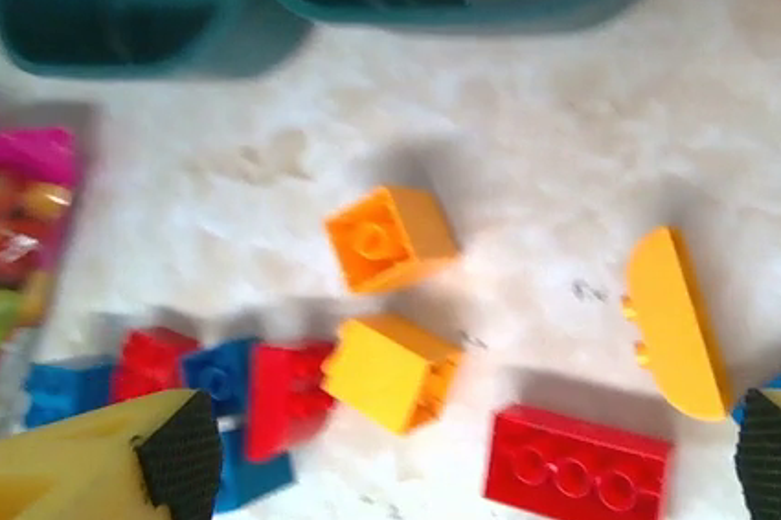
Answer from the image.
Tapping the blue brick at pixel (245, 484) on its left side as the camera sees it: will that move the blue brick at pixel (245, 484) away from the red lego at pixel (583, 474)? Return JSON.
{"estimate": "no"}
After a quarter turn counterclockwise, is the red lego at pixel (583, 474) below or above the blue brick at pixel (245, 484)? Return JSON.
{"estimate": "above"}
